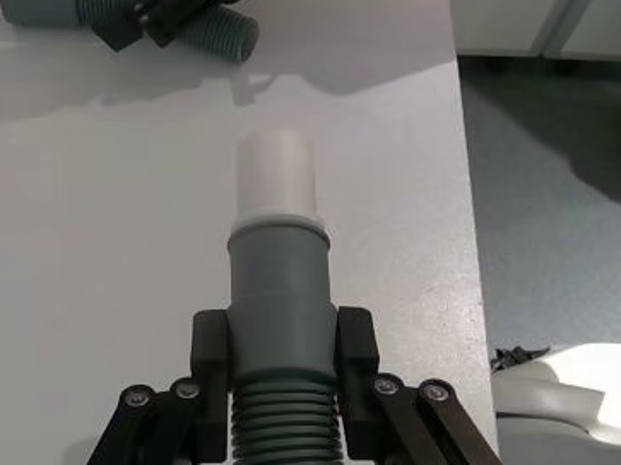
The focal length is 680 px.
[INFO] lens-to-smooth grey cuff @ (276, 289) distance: 166 mm
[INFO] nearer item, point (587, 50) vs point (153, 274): point (153, 274)
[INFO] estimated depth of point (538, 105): 1366 mm
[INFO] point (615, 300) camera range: 1155 mm
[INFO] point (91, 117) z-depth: 312 mm
